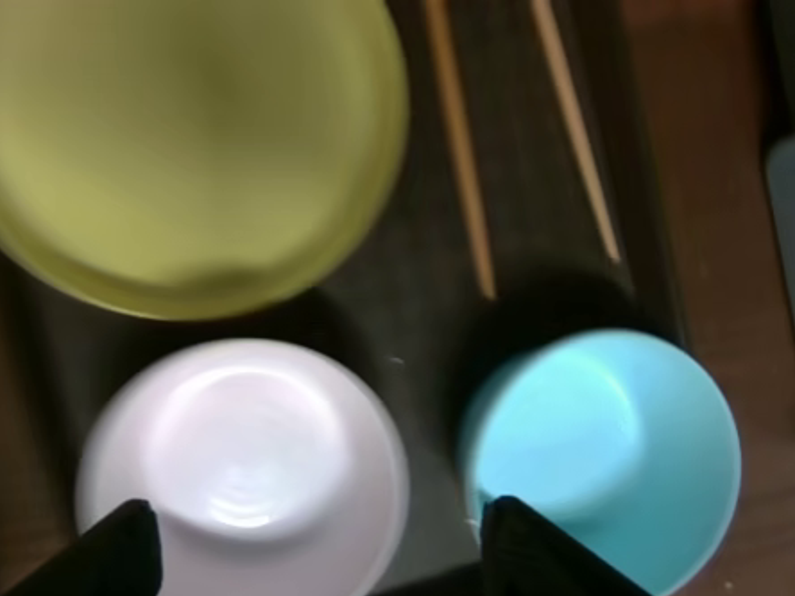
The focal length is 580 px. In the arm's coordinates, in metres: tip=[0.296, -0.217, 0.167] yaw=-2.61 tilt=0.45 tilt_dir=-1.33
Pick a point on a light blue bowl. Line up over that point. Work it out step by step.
Light blue bowl: pixel (600, 430)
Spot straight below the gripper: (264, 393)
Gap right in the image ≈ 0.163 m
Gap up in the image ≈ -0.022 m
Image right, in the arm's axes = (cos(yaw), sin(yaw)) = (cos(-2.61), sin(-2.61)) = (-0.862, -0.507)
Image up, in the arm's axes = (-sin(yaw), cos(yaw)) = (0.507, -0.862)
Move = gap right * image right + gap up * image up = 0.163 * (-0.862, -0.507) + (-0.022) * (0.507, -0.862) = (-0.152, -0.064) m
Target = tip + move = (0.296, -0.217) + (-0.152, -0.064) = (0.144, -0.281) m
Distance to move = sqrt((-0.152)^2 + (-0.064)^2) = 0.165 m
Lined up before the move (within 0.02 m)? 0.165 >= 0.02, so no
